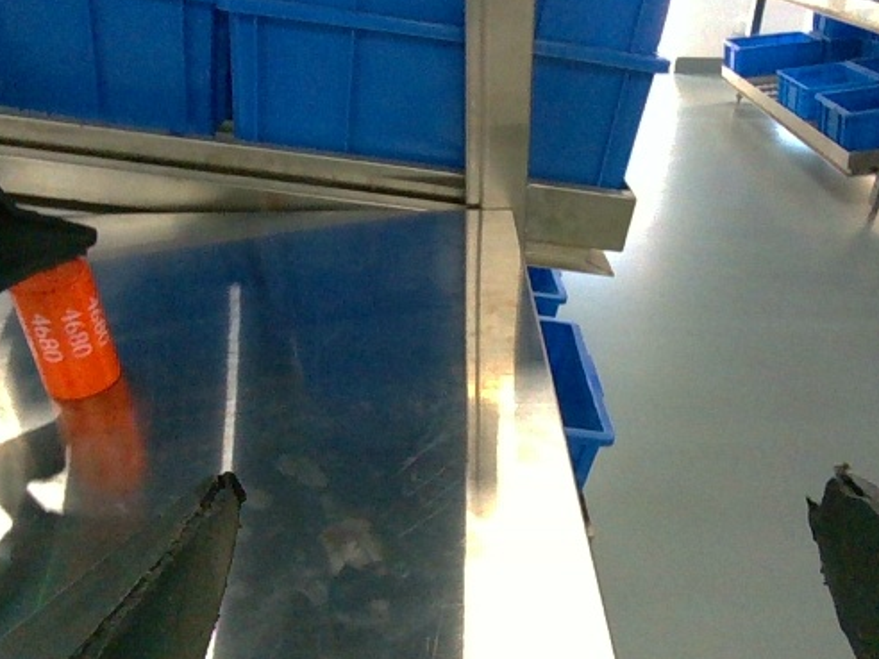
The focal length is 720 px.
Between the capacitor at pixel x=72, y=345 and the low blue bin at pixel x=583, y=392, the one closer to the camera is the capacitor.
